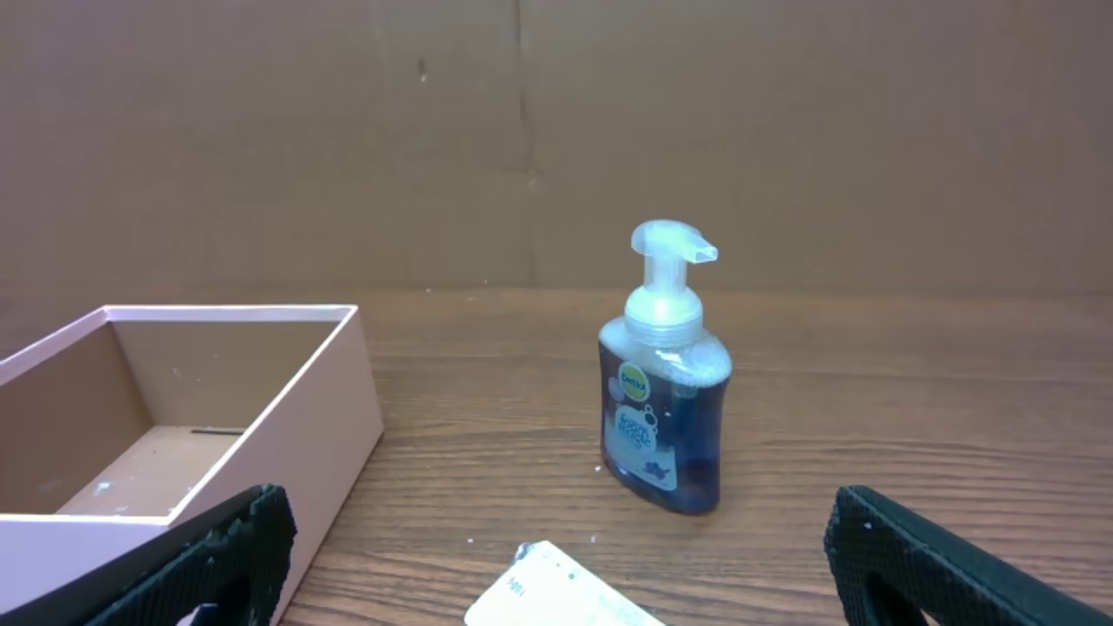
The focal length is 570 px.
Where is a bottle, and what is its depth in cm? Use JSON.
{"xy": [666, 366], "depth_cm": 30.2}
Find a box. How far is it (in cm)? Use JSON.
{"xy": [133, 393], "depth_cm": 40.9}
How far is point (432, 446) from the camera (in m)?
0.40
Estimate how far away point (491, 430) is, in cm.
41.3
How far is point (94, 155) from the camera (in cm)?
63.3
